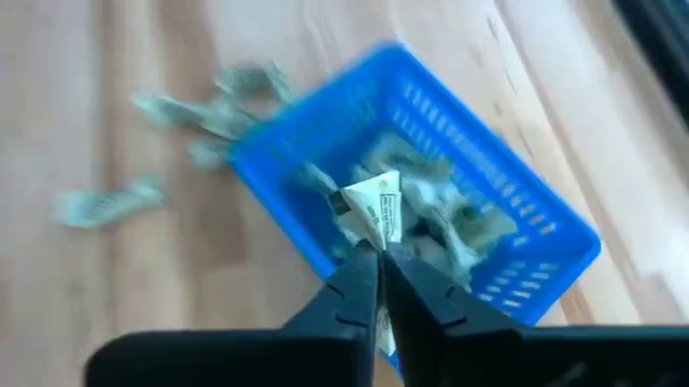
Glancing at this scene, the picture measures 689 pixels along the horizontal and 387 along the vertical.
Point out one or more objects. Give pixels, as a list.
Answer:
- basket [282, 199]
- crumpled packet [371, 231]

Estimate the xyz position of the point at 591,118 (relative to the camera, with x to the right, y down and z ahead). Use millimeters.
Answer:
(178, -56, 255)

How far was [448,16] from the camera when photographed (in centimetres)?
27.9

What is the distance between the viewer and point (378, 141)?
23.5 cm

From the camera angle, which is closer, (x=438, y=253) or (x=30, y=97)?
(x=438, y=253)

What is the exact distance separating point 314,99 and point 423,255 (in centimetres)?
10.6

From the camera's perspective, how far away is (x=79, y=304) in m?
0.201

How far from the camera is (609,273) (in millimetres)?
220

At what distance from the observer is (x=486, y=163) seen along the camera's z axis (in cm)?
19.1

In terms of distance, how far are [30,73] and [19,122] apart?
0.129ft

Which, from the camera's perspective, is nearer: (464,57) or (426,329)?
(426,329)

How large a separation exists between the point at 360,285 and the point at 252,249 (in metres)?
0.154

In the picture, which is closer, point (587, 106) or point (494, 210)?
point (494, 210)

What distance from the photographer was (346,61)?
0.858 feet

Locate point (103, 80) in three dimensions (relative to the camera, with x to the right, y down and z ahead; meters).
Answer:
(-0.177, -0.082, 0.248)

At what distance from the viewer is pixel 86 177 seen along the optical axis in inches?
8.85

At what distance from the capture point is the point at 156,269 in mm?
209

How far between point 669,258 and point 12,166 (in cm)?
43.2
